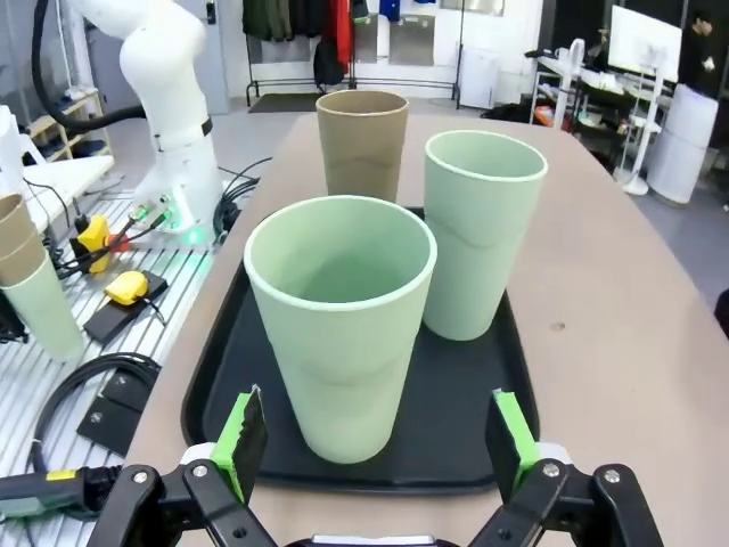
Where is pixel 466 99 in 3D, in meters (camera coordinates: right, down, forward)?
(0.938, -1.807, 3.571)

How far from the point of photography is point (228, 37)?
317.5 cm

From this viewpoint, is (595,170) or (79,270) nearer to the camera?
(79,270)

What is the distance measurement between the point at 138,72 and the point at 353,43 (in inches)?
138.15

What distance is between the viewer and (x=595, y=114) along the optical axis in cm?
240.7

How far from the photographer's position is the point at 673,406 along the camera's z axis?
289 mm

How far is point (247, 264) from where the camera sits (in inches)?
6.73

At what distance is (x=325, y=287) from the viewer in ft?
0.805

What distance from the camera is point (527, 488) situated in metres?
0.084

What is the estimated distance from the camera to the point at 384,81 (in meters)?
3.667

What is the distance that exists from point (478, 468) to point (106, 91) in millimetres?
5162

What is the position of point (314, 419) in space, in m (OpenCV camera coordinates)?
(-0.031, 0.075, 0.227)

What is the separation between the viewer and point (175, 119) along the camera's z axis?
1.935 ft

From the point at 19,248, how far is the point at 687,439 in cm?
72.4

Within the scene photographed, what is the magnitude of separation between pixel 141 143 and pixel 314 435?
3645mm

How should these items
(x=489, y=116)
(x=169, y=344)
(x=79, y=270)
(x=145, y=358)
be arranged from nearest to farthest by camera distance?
(x=145, y=358)
(x=169, y=344)
(x=79, y=270)
(x=489, y=116)

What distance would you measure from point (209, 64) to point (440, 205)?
3725 millimetres

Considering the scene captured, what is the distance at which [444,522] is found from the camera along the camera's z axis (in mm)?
235

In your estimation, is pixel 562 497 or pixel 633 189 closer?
pixel 562 497

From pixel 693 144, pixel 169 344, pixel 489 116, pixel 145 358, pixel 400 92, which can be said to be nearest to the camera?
pixel 145 358

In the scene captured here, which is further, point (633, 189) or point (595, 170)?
point (633, 189)

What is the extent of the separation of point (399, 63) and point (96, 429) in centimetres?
396.1

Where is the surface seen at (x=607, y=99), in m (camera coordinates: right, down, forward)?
(1.568, -1.239, 2.174)
